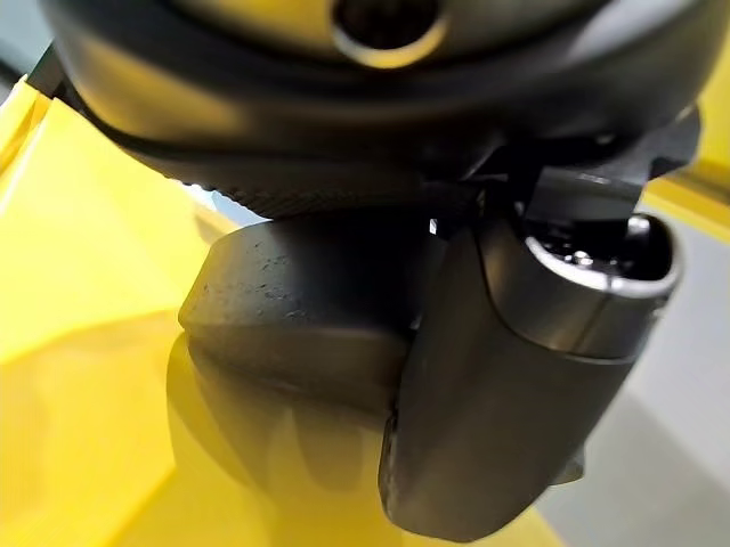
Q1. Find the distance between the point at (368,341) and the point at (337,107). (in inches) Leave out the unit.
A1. 1.9

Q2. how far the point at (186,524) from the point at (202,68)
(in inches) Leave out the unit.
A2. 4.8

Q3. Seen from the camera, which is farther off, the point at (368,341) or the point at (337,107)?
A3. point at (368,341)

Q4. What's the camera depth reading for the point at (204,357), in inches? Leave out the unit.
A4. 5.1

